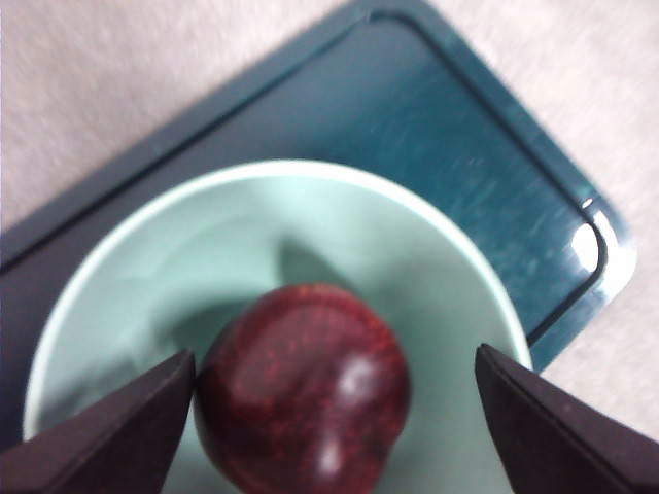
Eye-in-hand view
1. Moving the plum toward the bowl near [432, 268]: is that a move to the left or to the right in this view?
right
2. Image-space vertical direction needed to move the plum onto the bowl near [432, 268]: up or down?
up
